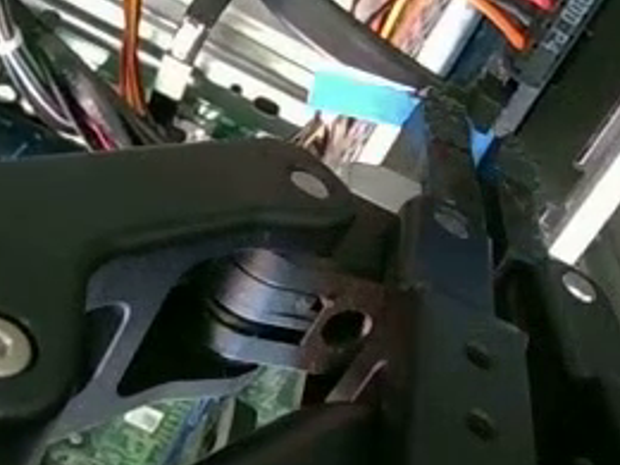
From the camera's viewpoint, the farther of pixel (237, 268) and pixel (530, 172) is pixel (530, 172).
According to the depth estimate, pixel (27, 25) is 246 mm from the camera.
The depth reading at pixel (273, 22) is 313 mm.
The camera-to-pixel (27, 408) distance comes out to 70 mm.
